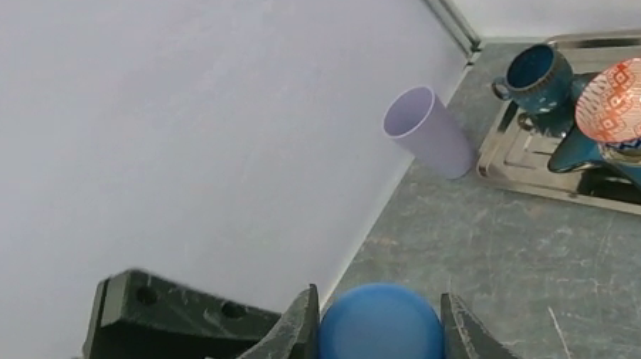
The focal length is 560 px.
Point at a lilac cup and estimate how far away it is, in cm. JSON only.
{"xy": [428, 132], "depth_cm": 73.5}
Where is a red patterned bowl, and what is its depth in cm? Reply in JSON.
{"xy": [631, 100], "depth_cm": 64.6}
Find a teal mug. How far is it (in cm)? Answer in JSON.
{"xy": [533, 71], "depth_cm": 75.7}
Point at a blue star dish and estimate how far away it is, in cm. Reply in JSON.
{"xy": [587, 153], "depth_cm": 65.0}
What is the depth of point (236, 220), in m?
0.816
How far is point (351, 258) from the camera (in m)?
0.889
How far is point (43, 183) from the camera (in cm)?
65.5
